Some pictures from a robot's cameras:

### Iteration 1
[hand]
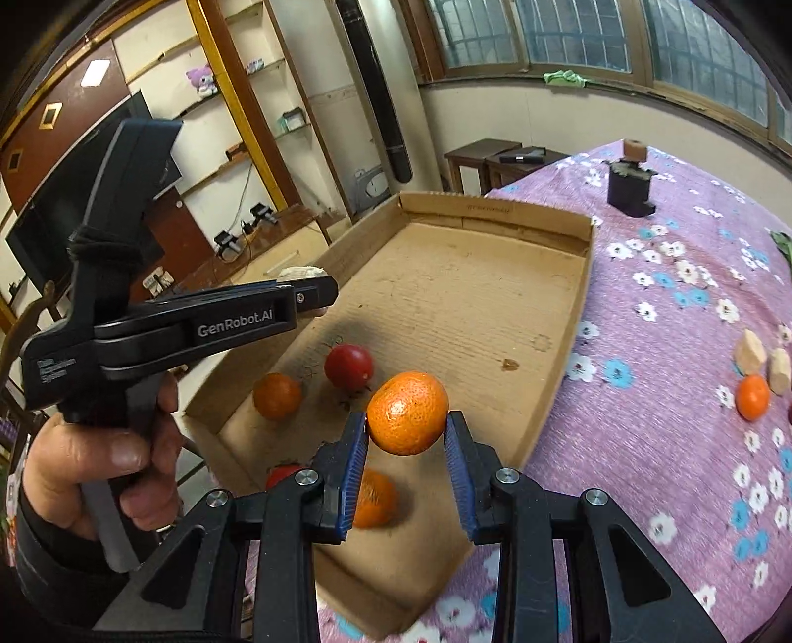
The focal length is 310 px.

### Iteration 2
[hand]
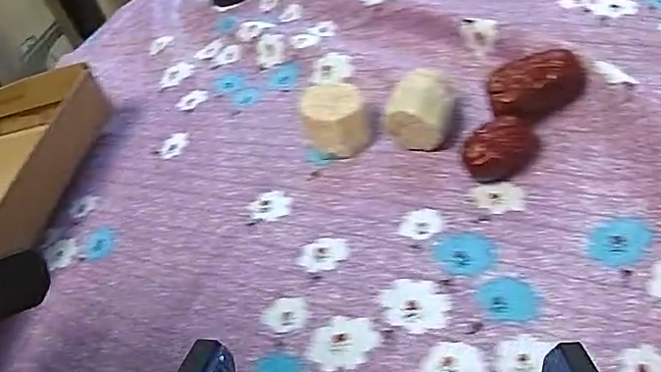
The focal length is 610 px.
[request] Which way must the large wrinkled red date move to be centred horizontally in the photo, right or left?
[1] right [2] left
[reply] [2]
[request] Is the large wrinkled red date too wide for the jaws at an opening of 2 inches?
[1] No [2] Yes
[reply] [1]
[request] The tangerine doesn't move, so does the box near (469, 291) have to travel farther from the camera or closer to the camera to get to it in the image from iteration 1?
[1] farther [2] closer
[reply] [2]
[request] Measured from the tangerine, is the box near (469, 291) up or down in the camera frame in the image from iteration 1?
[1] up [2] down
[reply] [1]
